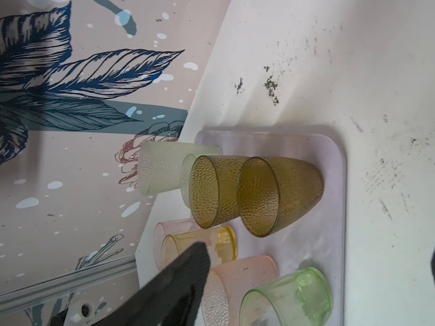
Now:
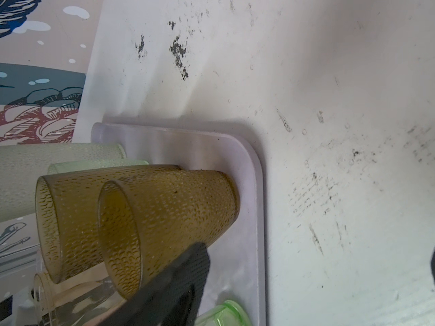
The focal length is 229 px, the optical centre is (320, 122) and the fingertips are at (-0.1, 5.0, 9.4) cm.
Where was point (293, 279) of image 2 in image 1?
[367, 243]
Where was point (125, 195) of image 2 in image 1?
[268, 164]
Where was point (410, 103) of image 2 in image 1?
out of view
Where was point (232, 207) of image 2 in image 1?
[318, 189]
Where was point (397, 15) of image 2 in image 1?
out of view
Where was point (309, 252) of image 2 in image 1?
[380, 220]
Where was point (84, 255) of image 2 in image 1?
[226, 210]
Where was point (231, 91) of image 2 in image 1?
[314, 109]
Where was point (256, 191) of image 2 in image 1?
[342, 175]
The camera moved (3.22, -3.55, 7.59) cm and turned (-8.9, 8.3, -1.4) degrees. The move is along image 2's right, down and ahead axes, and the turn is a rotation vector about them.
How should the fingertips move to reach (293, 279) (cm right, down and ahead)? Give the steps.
Match in image 1: (367, 243)
Lens distortion: small
With the camera's turn undone = (367, 243) rotated by (8.9, -8.3, 1.4) degrees = (329, 200)
Parallax in y = 200 - 279 = -79 px
Pixels from centre = 200 - 122 = 78 px
Depth = (focal length * move down - pixels from centre * move ahead) / parallax = (229 * (-3.55) - 78 * 7.59) / (-79) = (-812.95 - 592.02) / (-79) = -1404.97 / (-79) = 17.8 cm
Right of the camera: about -2.1 cm
Down from the camera: about 11.5 cm
From the fingertips = (right, down, depth) - fingertips = (-2.1, 11.5, 17.8) - (-0.1, 5.0, 9.4) = (-2.0, 6.5, 8.4) cm
Is that point where the fingertips would close? no
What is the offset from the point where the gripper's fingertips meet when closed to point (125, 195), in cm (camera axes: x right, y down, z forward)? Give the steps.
Match in image 1: (268, 164)
Lens distortion: small
With the camera's turn undone = (268, 164) rotated by (8.9, -8.3, 1.4) degrees = (232, 127)
Parallax in x = 232 - 125 = 107 px
Pixels from centre = 232 - 320 = -88 px
Depth = (focal length * move right - pixels from centre * move ahead) / parallax = (229 * 3.22 - (-88) * 7.59) / 107 = (737.38 - (-667.92)) / 107 = 1405.3 / 107 = 13.1 cm
Right of the camera: about -11.2 cm
Down from the camera: about 3.9 cm
From the fingertips = (right, down, depth) - fingertips = (-11.2, 3.9, 13.1) - (-0.1, 5.0, 9.4) = (-11.1, -1.1, 3.7) cm
Is that point where the fingertips would close? no
